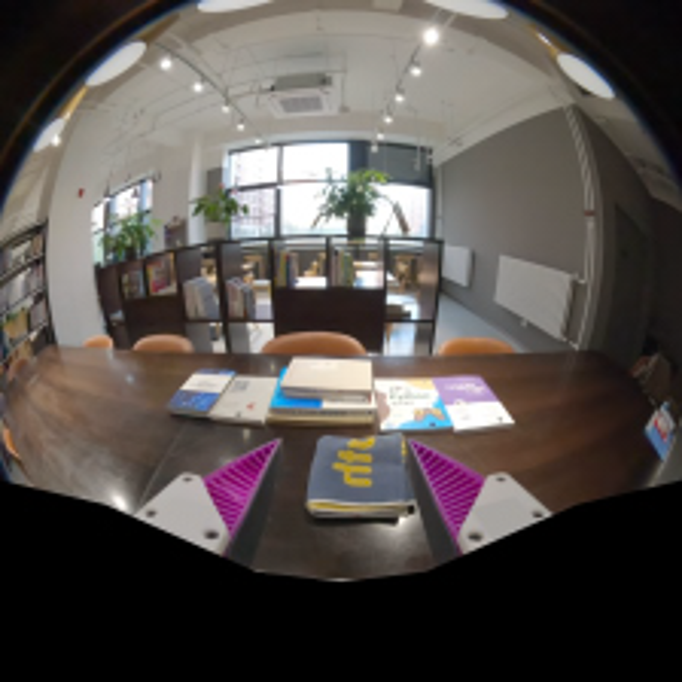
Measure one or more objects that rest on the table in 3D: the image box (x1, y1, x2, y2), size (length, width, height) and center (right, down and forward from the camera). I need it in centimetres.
- dark gray book: [308, 432, 414, 518], [18.5, 16.8, 4.7], [3.4, 25.5, 45.4] cm

